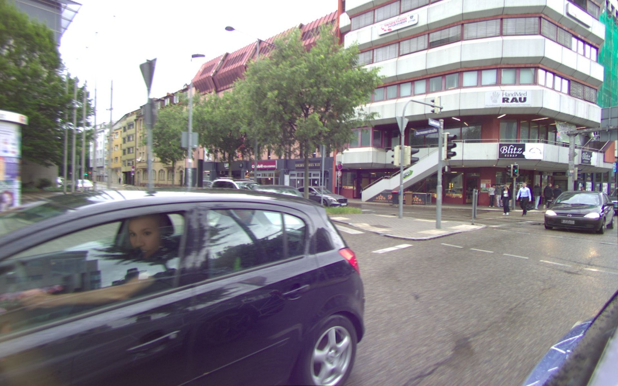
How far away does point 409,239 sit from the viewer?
344 inches

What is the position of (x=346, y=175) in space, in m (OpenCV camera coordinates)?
(4.60, -1.50, 35.30)

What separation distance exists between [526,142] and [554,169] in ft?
31.8

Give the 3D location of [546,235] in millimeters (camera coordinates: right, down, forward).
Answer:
(7286, 1329, 9626)

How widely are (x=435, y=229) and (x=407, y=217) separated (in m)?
3.58

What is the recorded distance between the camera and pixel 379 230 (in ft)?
32.4

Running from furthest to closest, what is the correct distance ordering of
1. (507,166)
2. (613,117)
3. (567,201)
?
(507,166), (613,117), (567,201)

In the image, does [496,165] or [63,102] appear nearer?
[63,102]

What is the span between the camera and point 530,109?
22.9 m

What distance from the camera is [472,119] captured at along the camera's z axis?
85.1 feet

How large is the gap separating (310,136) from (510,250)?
31.0 ft

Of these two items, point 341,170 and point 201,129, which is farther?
point 341,170

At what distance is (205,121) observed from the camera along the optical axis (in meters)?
20.1

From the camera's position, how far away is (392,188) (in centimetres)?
2747

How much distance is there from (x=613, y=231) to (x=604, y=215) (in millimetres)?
803

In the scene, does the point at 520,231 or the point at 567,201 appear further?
the point at 567,201

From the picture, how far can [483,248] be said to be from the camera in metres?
7.61

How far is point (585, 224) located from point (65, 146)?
28173 millimetres

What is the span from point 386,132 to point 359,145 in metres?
5.84

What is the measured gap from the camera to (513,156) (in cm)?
2265

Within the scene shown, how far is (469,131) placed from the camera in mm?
26284

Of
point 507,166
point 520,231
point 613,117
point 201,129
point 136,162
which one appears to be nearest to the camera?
point 520,231

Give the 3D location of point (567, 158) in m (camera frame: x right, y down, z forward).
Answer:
(19.94, -2.25, 24.21)
